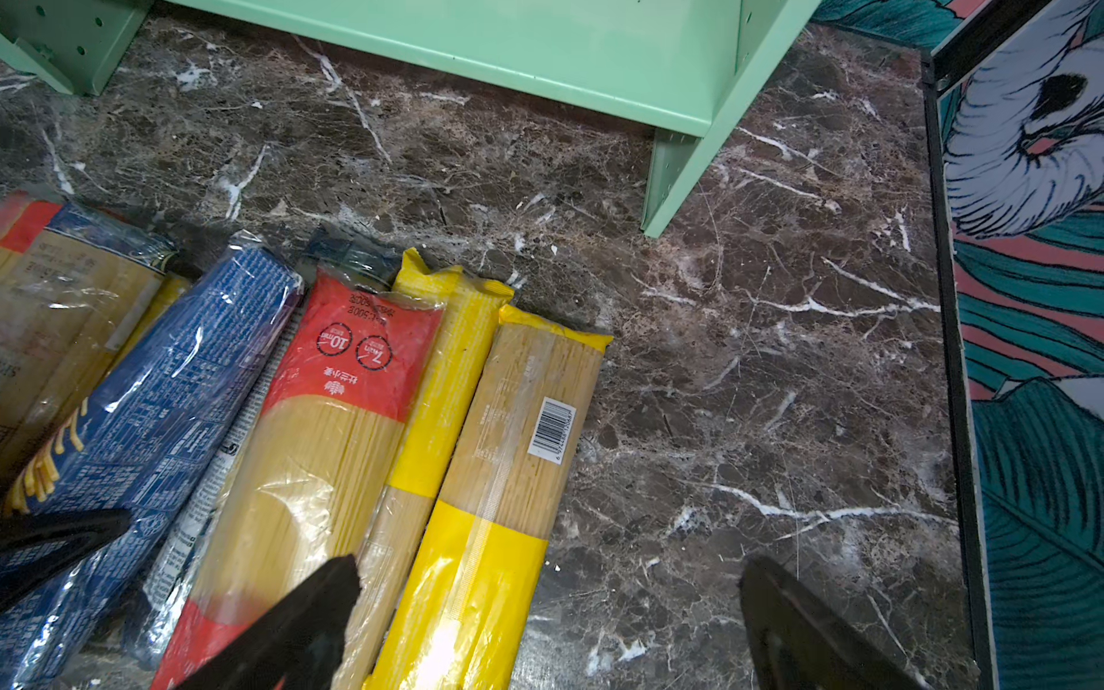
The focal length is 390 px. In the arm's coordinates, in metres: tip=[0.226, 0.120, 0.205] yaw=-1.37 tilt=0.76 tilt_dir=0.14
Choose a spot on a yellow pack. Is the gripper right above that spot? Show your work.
Yellow pack: pixel (507, 478)
Spot straight below the gripper: (528, 516)
Error right in the image ≈ -0.015 m
Error up in the image ≈ 0.023 m
Image right, in the arm's axes = (cos(yaw), sin(yaw)) = (cos(-1.37), sin(-1.37)) = (0.199, -0.980)
Image up, in the arm's axes = (-sin(yaw), cos(yaw)) = (0.980, 0.199)
Move = error right · image right + error up · image up = -0.015 · (0.199, -0.980) + 0.023 · (0.980, 0.199) = (0.020, 0.019) m
New position = tip + move = (0.226, 0.120) + (0.020, 0.019) = (0.246, 0.139) m
Length of the move = √(0.020² + 0.019²) = 0.028 m
Lined up (within 0.02 m)? 0.028 ≥ 0.02, so no
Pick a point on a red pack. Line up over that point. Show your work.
Red pack: pixel (334, 418)
Spot straight below the gripper: (528, 516)
Error right in the image ≈ -0.114 m
Error up in the image ≈ 0.055 m
Image right, in the arm's axes = (cos(yaw), sin(yaw)) = (cos(-1.37), sin(-1.37)) = (0.199, -0.980)
Image up, in the arm's axes = (-sin(yaw), cos(yaw)) = (0.980, 0.199)
Move = error right · image right + error up · image up = -0.114 · (0.199, -0.980) + 0.055 · (0.980, 0.199) = (0.031, 0.123) m
New position = tip + move = (0.226, 0.120) + (0.031, 0.123) = (0.257, 0.243) m
Length of the move = √(0.031² + 0.123²) = 0.127 m
Lined up before the move (within 0.02 m)? 0.127 ≥ 0.02, so no
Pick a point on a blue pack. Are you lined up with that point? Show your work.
Blue pack: pixel (162, 395)
Spot straight below the gripper: (528, 516)
Error right in the image ≈ -0.205 m
Error up in the image ≈ 0.065 m
Image right, in the arm's axes = (cos(yaw), sin(yaw)) = (cos(-1.37), sin(-1.37)) = (0.199, -0.980)
Image up, in the arm's axes = (-sin(yaw), cos(yaw)) = (0.980, 0.199)
Move = error right · image right + error up · image up = -0.205 · (0.199, -0.980) + 0.065 · (0.980, 0.199) = (0.023, 0.214) m
New position = tip + move = (0.226, 0.120) + (0.023, 0.214) = (0.249, 0.334) m
Length of the move = √(0.023² + 0.214²) = 0.215 m
Lined up (within 0.02 m)? 0.215 ≥ 0.02, so no
